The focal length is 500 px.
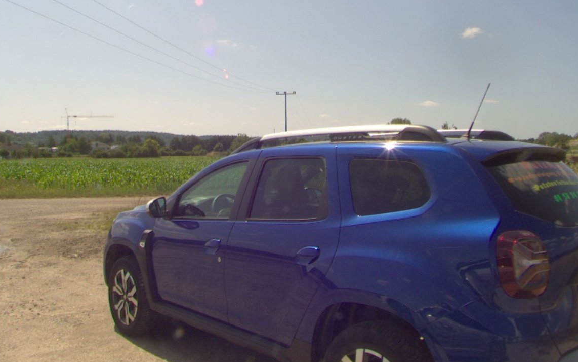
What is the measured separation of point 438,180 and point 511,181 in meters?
0.31

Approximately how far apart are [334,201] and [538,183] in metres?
1.01

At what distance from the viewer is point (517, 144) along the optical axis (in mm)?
2909

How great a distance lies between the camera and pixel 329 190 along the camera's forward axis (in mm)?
2878

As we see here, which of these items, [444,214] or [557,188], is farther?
[557,188]

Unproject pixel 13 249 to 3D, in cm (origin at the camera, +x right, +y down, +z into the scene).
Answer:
(-464, 111, 812)

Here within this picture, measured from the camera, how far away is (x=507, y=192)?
7.83 ft

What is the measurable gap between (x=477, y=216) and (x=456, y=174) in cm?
22

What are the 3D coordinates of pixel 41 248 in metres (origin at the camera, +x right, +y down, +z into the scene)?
(-4.09, 1.07, 8.00)

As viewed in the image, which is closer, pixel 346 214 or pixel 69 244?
pixel 346 214

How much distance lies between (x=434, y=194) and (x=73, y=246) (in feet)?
24.0

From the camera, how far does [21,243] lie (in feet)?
28.2

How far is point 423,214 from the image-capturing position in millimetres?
2455

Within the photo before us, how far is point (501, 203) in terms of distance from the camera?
2283 millimetres

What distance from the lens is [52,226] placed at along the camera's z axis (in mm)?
10478

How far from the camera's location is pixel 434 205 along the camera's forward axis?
96.8 inches

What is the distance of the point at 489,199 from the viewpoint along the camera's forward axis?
231 centimetres

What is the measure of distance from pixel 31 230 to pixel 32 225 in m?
0.59

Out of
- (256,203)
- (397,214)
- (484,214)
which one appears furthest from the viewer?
(256,203)

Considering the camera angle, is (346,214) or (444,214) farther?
(346,214)

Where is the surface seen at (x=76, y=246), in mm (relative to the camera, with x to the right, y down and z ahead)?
(-3625, 1073, 8294)

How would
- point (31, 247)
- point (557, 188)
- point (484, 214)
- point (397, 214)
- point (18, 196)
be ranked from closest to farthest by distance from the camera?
point (484, 214), point (397, 214), point (557, 188), point (31, 247), point (18, 196)

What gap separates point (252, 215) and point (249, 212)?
0.16 feet
